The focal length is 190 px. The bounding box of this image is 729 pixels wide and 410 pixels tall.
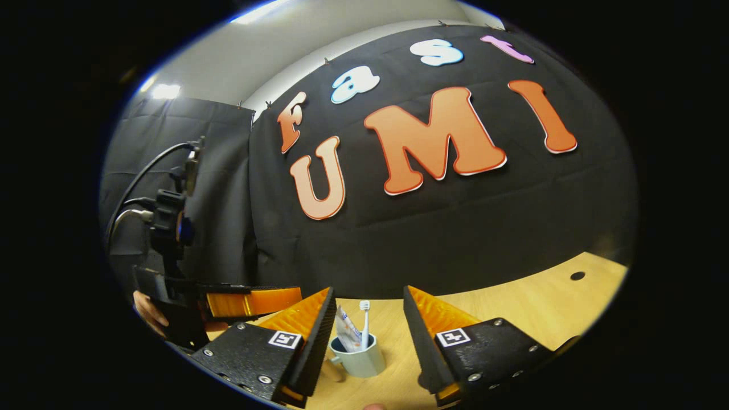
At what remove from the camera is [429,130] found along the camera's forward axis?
46.0 centimetres

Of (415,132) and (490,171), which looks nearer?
(490,171)

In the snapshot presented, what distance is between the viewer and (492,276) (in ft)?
1.372

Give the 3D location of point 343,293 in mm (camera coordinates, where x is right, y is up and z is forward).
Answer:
(-100, -395, 680)

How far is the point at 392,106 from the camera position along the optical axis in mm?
512

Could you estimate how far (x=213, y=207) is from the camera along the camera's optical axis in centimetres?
72.4

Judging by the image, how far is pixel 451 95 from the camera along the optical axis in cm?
40.7

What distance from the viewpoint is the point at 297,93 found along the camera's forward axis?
31.97 inches

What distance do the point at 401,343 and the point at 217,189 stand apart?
43.96 inches

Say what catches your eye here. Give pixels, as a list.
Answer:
- cup (360,356)

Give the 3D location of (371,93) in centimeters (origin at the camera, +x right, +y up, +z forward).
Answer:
(1.6, 49.5, 55.8)

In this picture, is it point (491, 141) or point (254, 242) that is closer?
point (491, 141)

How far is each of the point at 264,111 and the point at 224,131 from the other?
359 millimetres

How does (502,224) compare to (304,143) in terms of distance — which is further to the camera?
(304,143)

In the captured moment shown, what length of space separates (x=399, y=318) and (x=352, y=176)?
1.753 ft

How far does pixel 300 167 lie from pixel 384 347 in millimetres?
816

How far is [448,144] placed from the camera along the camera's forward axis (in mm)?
440

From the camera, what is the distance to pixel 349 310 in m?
0.540
